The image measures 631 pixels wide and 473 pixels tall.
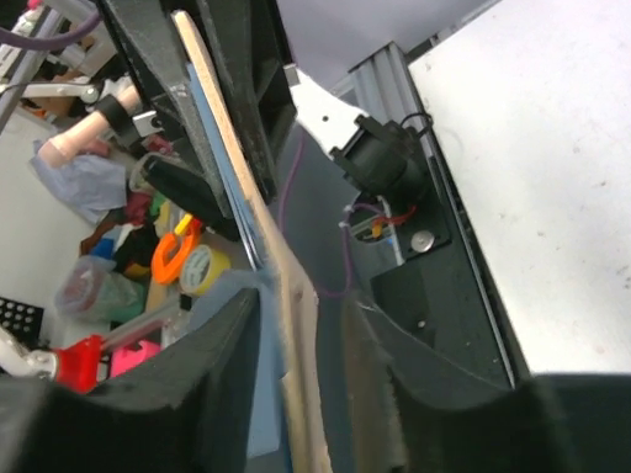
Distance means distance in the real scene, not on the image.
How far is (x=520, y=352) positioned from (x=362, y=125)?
0.30 meters

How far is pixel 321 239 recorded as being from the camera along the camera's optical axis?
2.434 feet

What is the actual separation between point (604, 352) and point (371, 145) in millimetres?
313

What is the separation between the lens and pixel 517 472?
1.72 inches

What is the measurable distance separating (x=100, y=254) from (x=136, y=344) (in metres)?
1.71

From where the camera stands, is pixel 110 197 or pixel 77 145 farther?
pixel 110 197

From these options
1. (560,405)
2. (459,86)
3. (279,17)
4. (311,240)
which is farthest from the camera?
(311,240)

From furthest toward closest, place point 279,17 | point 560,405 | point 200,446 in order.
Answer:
1. point 279,17
2. point 200,446
3. point 560,405

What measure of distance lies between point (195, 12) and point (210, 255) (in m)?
0.67

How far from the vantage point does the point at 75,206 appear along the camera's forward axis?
263.2 cm

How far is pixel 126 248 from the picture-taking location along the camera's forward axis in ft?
8.26

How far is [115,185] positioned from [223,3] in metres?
2.65

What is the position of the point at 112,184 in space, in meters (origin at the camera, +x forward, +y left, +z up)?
(2.588, 1.089, 0.282)

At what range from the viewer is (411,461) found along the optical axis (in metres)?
0.07

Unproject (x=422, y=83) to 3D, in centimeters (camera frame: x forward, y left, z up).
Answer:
(73.4, -16.1, 23.2)

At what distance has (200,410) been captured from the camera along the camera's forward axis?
0.08 meters

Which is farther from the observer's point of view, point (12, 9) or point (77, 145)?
point (12, 9)

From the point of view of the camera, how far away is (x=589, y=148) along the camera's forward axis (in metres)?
0.54

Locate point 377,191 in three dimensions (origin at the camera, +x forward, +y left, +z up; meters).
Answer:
(0.583, -0.074, 0.054)

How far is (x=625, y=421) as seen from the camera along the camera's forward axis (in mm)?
32

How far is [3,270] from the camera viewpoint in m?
2.25

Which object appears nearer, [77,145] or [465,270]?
[465,270]

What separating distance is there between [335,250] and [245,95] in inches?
21.80
